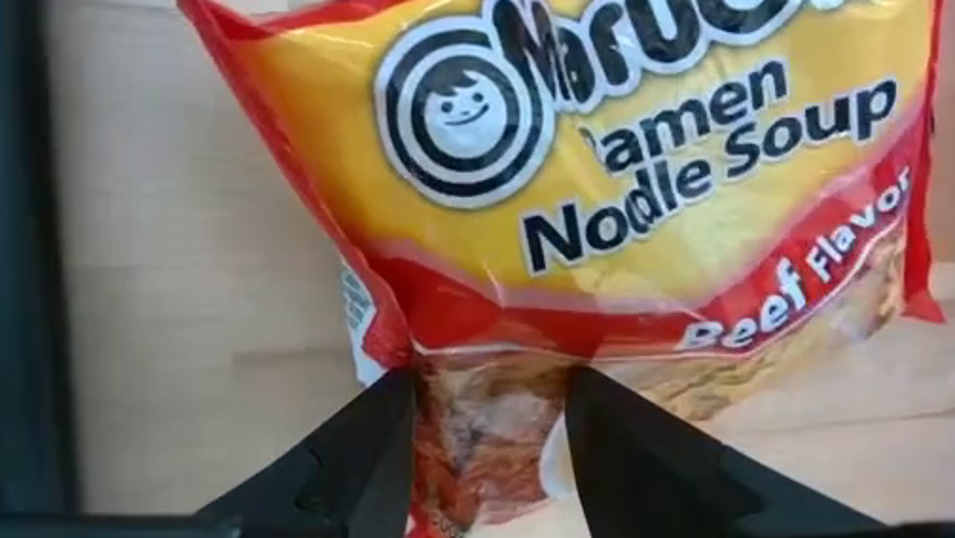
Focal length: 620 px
Prompt: How far left or right, up or down, and forward or back must the fingertips move to reach the red Maruchan packet @ x=597, y=141?
Response: right 1.3 centimetres, then up 4.5 centimetres, then back 0.9 centimetres

